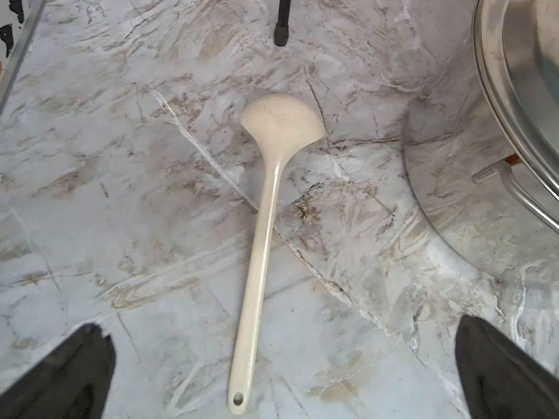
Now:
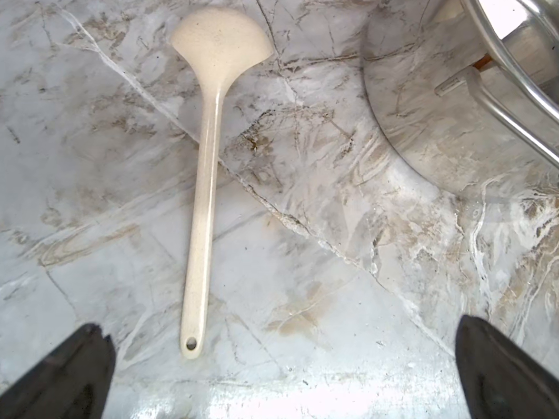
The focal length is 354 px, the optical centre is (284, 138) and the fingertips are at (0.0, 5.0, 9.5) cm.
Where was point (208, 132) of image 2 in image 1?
[266, 200]
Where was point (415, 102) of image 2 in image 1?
[453, 185]
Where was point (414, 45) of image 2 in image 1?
[452, 134]
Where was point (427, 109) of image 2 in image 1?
[464, 192]
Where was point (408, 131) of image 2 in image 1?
[447, 211]
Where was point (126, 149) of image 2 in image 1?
[193, 209]
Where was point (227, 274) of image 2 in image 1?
[274, 334]
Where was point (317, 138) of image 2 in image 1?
[360, 212]
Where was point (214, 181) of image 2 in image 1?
[268, 244]
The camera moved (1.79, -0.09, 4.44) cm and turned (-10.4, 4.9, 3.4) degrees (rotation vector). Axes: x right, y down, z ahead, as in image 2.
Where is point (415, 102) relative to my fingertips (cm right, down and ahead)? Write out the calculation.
Match in image 1: (453, 185)
Lens distortion: small
Without the rotation = (453, 185) rotated by (10.4, -4.9, -3.4) degrees = (417, 111)
Disparity in y = 111 - 102 = 9 px, too small to triangulate
Depth by eye ≈ 27.1 cm
Right of the camera ≈ 10.0 cm
Down from the camera ≈ -2.6 cm
From the fingertips = (right, down, depth) - fingertips = (10.0, -2.6, 27.1) - (0.0, 5.0, 9.5) = (10.0, -7.6, 17.6) cm
Between the fingers? no
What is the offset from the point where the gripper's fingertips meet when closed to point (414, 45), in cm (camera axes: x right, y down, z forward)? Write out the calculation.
Match in image 1: (452, 134)
Lens distortion: small, but non-square pixels can throw off triangulation
Depth by eye ≈ 24.8 cm
Right of the camera ≈ 9.1 cm
Down from the camera ≈ -6.1 cm
From the fingertips = (right, down, depth) - fingertips = (9.1, -6.1, 24.8) - (0.0, 5.0, 9.5) = (9.1, -11.1, 15.3) cm
Between the fingers? no
